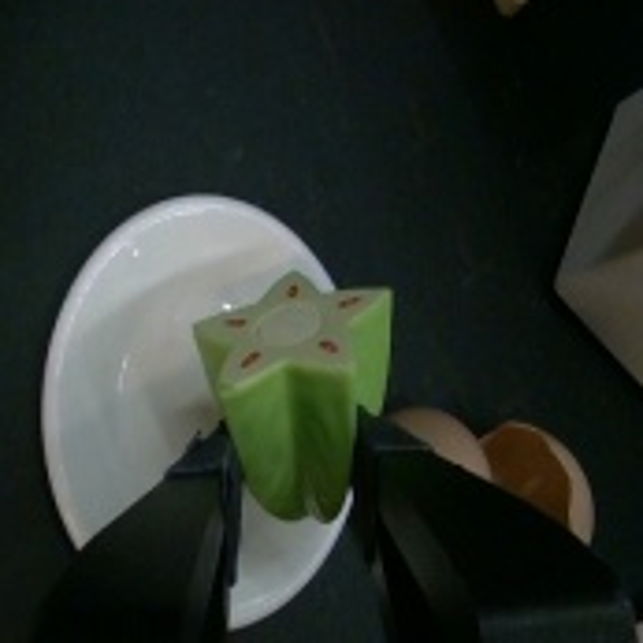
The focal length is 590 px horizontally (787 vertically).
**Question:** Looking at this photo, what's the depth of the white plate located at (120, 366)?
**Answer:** 17.7 centimeters

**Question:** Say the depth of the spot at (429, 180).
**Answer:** 23.7 centimeters

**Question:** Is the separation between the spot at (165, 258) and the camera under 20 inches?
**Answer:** yes

